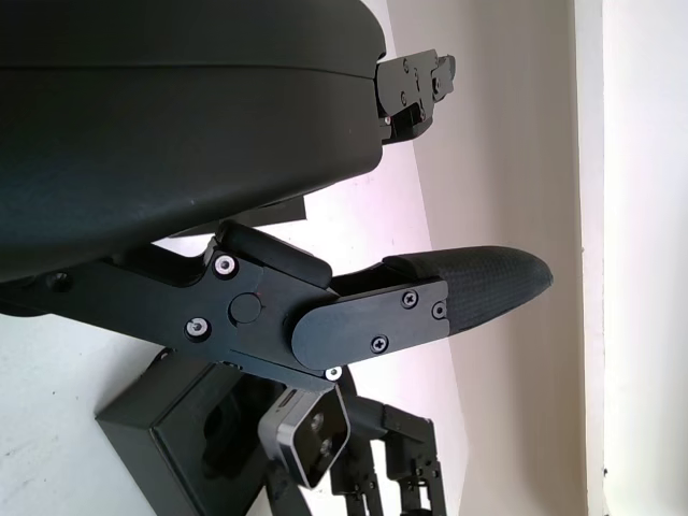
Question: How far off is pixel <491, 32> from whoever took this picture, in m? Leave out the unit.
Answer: 0.435

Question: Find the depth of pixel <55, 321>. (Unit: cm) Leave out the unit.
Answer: 15.5

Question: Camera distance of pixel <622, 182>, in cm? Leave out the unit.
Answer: 43.1

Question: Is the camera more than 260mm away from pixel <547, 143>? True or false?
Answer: True.

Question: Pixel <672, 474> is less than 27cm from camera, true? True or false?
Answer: False.

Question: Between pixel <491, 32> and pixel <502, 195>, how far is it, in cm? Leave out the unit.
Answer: 17.5

